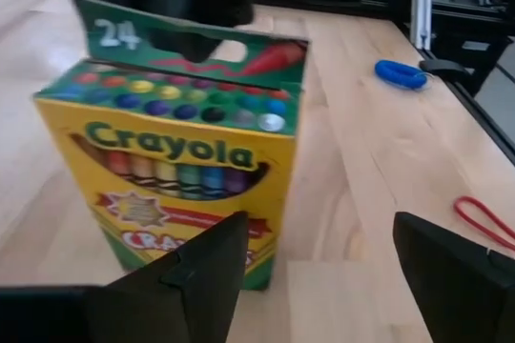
The arm brings its fingertips to the crayon box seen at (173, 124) by translating the gripper 1.7in to the left, 1.6in up and 0.5in back.
